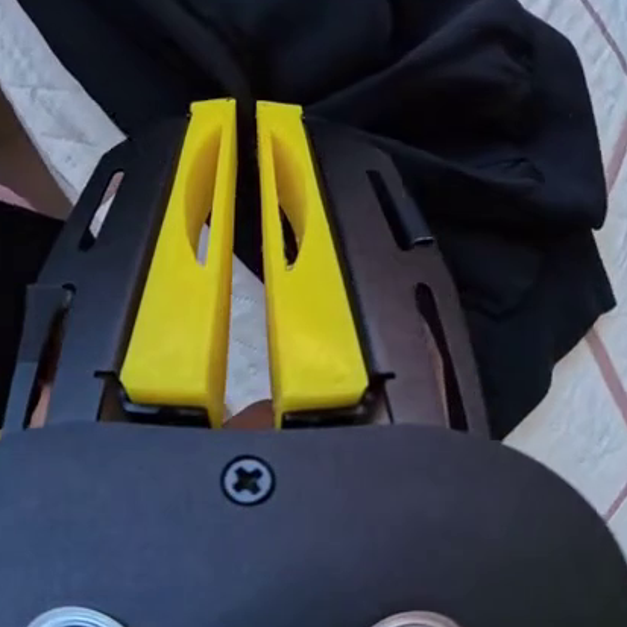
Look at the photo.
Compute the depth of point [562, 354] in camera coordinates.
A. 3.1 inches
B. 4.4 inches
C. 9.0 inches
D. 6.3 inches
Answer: C
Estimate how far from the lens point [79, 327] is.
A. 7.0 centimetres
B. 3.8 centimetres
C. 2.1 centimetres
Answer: A
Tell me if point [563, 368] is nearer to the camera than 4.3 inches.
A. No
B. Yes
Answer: A
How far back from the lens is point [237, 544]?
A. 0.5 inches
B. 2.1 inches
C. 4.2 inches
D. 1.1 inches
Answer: B
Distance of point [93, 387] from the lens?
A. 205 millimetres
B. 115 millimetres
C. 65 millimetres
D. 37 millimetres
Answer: C
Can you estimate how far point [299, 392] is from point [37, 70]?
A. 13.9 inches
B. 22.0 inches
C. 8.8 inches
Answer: C
